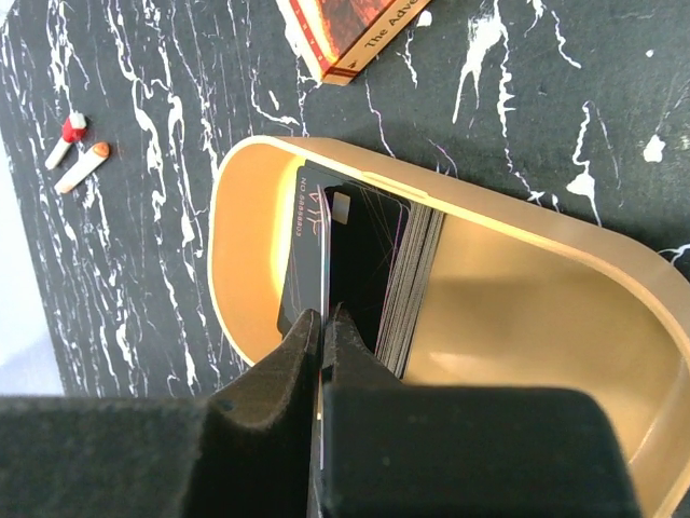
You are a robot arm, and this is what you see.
[request] Could you estimate how far point (432, 24) is from the camera, in centimetres?
[reply] 16.9
[request] Need the farther of point (660, 166) and point (145, 117) from the camera.
[reply] point (145, 117)
[request] Kindly provide the distance between point (660, 166) and point (564, 397). Report lengths in centimetres.
[reply] 12.6
[request] Depth estimate for point (277, 310), please. Report lengths in centimetres.
[reply] 22.7
[request] Camera distance of point (4, 362), in centimetres?
[reply] 62.0
[request] Estimate the distance between the camera and point (244, 208). Report lengths in centimetres.
[reply] 21.7
